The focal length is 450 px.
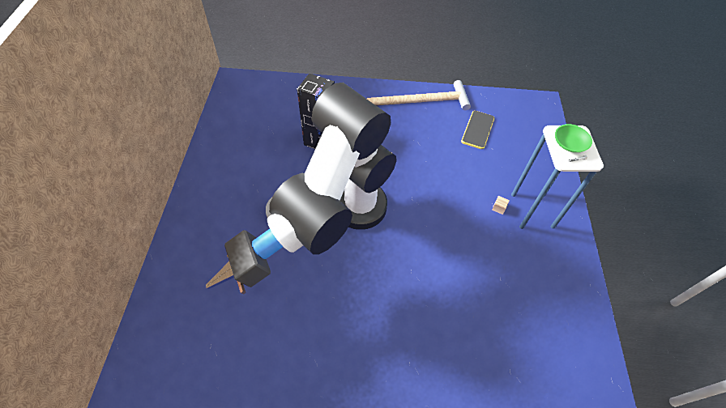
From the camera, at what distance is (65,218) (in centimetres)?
78.8

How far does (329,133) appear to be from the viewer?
2.745 feet

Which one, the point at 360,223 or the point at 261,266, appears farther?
the point at 360,223

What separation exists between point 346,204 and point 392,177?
17.9 centimetres

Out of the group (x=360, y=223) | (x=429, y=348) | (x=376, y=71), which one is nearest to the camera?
(x=429, y=348)

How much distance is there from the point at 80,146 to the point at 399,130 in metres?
0.826

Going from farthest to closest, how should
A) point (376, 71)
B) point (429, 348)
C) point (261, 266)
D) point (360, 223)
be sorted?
1. point (376, 71)
2. point (360, 223)
3. point (429, 348)
4. point (261, 266)

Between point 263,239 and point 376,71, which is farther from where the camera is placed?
point 376,71

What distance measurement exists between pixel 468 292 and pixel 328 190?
461 mm

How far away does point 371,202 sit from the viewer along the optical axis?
110.8 cm

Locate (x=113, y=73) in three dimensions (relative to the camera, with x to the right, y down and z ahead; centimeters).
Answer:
(-50.1, -26.3, 89.7)

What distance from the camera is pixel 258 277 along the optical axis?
2.727 ft

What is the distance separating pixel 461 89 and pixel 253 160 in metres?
0.683

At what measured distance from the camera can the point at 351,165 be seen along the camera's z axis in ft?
2.760

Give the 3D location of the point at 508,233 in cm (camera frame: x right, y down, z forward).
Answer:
(37.5, 7.6, 115.0)

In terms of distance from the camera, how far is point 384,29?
2.610 meters

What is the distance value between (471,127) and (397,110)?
233mm

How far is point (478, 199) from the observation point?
1.207m

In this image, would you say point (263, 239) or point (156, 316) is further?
point (156, 316)

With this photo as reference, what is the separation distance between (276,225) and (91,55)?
1.533 ft

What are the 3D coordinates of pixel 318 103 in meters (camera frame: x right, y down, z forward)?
(-0.086, -0.193, 0.851)

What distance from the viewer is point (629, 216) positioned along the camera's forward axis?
192.3 cm

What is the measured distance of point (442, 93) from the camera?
1.399 m
